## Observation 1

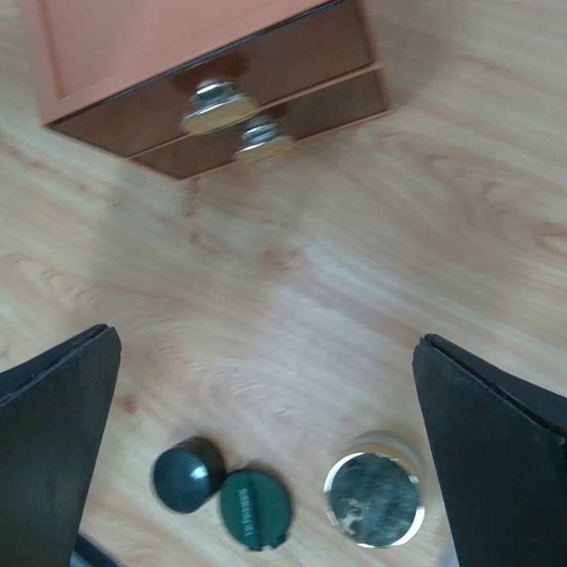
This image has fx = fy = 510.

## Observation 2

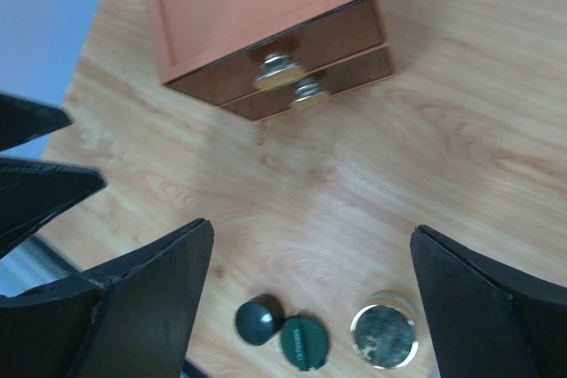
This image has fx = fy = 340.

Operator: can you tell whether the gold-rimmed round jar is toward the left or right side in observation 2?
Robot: Right.
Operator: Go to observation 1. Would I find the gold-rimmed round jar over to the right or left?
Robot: Right.
